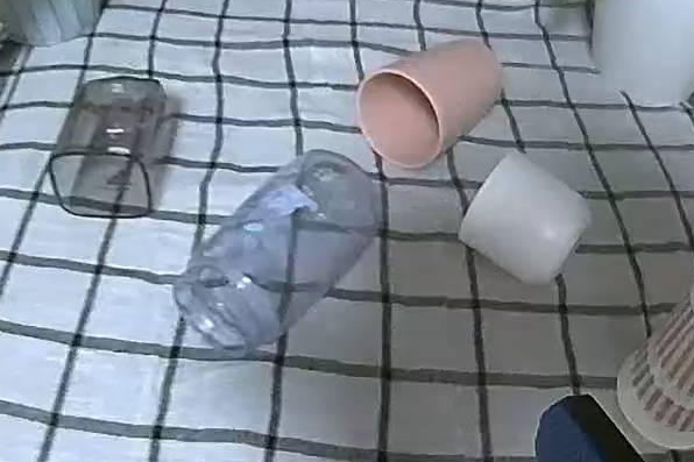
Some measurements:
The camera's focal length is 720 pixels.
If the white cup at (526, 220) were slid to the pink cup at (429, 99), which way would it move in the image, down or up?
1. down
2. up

2.

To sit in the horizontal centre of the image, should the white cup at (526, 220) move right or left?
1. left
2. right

1.

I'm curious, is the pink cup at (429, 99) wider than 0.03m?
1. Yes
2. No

1.

